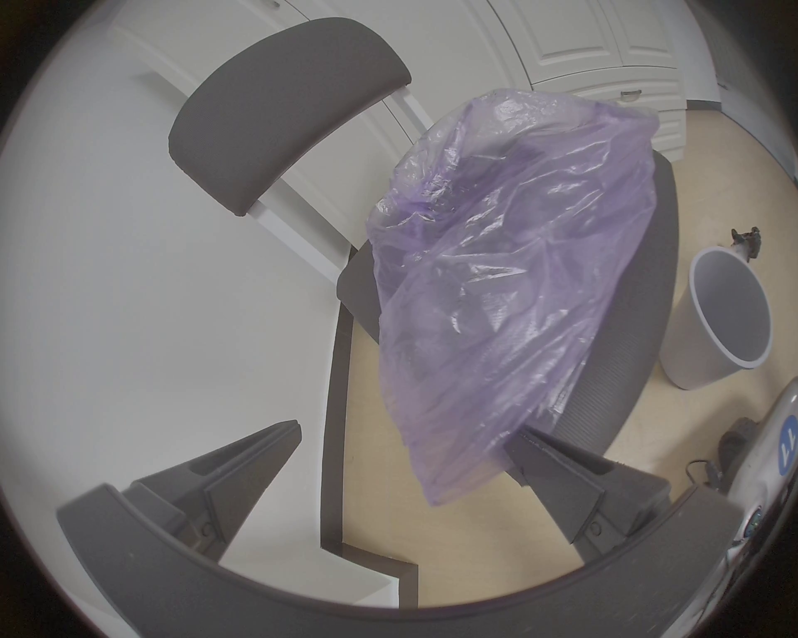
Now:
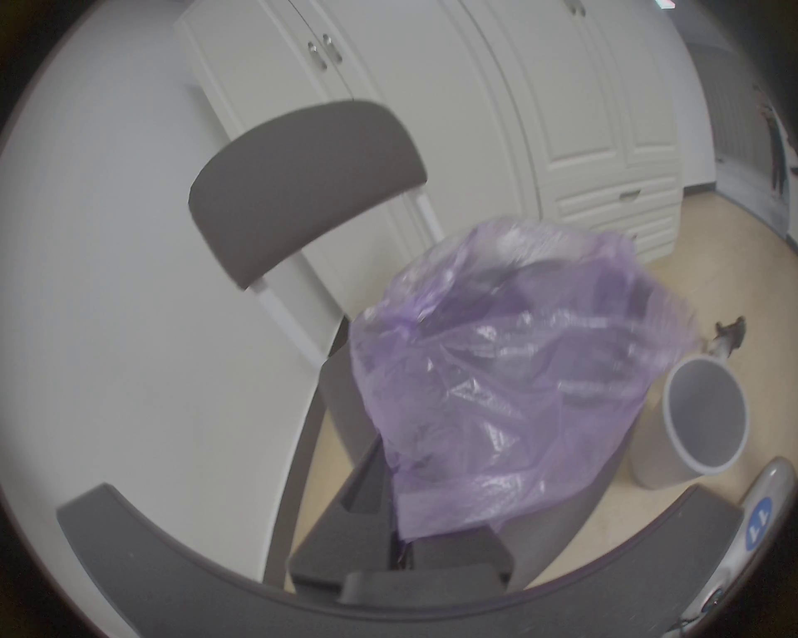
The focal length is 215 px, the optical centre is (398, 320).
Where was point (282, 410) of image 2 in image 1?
[309, 352]
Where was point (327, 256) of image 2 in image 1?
[323, 191]
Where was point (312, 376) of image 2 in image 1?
[332, 314]
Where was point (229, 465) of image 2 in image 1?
[268, 415]
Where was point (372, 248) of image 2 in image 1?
[366, 169]
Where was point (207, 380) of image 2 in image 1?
[230, 338]
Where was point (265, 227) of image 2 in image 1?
[253, 147]
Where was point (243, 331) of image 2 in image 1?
[254, 283]
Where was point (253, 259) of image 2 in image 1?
[246, 181]
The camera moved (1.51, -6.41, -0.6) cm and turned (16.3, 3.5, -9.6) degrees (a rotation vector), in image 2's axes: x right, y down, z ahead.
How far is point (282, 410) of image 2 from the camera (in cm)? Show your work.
In image 1: (309, 352)
Lens distortion: too large to triangulate
Depth: about 67.3 cm
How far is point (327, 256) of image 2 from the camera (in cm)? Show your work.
In image 1: (323, 191)
Lens distortion: too large to triangulate
Depth: about 72.6 cm
